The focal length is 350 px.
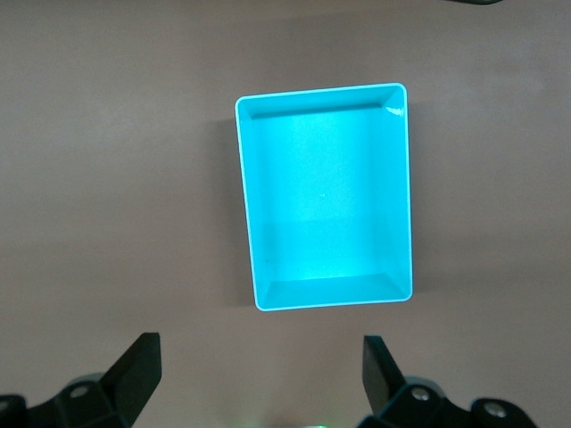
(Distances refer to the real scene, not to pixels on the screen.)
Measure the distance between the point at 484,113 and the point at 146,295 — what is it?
2.264ft

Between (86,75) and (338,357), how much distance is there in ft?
2.243

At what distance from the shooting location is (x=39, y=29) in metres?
0.580

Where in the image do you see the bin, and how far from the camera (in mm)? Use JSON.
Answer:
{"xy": [326, 197], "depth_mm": 615}

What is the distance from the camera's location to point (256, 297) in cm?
53.6

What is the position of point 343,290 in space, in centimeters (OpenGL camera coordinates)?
(9.5, -12.6, -57.9)

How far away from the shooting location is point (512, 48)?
1.875 ft

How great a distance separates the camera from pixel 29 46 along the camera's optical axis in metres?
0.584

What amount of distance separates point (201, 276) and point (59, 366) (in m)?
0.345

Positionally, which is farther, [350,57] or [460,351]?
[460,351]

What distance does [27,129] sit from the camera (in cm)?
60.6

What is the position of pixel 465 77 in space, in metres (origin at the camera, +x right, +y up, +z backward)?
(0.301, 0.234, -0.580)

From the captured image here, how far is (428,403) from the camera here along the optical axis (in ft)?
0.326

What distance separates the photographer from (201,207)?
622 millimetres

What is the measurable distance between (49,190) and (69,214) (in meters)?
0.055

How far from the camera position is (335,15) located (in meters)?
0.569

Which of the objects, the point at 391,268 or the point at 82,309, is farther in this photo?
the point at 82,309

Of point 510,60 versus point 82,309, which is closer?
point 510,60
